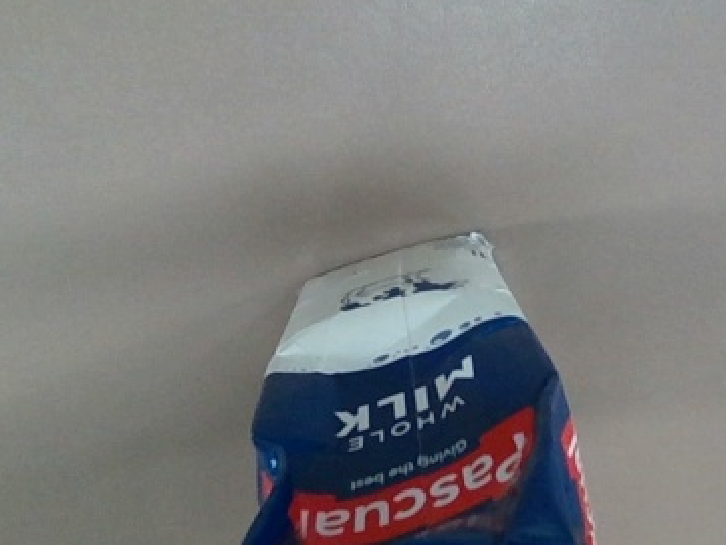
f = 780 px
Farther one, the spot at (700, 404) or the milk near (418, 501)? the spot at (700, 404)
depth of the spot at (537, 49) 28.0 cm
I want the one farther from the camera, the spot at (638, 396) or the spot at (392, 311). the spot at (638, 396)
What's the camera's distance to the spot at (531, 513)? 11.0 cm
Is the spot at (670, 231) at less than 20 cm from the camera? no
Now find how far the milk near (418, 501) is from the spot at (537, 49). 20.7 cm
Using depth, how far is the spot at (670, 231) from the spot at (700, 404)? 7.5 cm
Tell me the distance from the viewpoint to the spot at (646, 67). 27.7 cm
